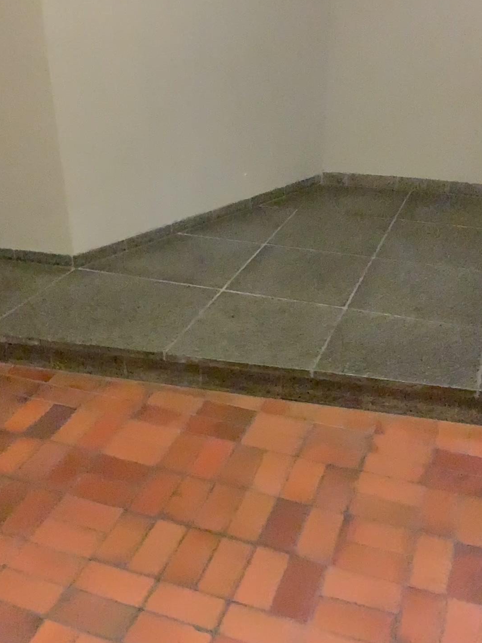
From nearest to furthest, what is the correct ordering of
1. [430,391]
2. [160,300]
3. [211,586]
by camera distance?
[211,586], [430,391], [160,300]

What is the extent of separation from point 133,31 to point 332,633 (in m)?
2.60

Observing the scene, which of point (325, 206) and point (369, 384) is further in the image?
point (325, 206)

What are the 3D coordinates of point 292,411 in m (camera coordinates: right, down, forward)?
(0.18, 0.32, 2.55)

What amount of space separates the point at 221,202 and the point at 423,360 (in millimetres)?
1769

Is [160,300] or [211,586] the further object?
[160,300]

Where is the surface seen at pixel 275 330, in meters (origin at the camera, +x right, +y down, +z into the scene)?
(0.13, 0.04, 2.79)

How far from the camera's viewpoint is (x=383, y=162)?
4.39m

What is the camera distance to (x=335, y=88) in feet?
14.0

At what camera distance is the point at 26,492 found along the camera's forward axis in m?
2.18

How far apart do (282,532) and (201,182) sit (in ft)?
7.32

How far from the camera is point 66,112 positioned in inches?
121

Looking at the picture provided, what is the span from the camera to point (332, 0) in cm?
404

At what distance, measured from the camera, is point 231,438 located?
2.42m

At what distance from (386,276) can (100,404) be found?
1431 mm

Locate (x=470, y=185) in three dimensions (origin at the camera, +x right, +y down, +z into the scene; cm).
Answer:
(137, -81, 428)

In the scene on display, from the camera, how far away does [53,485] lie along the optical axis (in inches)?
86.9

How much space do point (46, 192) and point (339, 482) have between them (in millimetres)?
1880

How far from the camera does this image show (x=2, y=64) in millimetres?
2997

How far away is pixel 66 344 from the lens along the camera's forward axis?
9.00ft

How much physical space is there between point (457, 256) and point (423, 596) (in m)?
2.01

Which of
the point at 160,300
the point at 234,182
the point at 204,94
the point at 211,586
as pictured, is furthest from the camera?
the point at 234,182
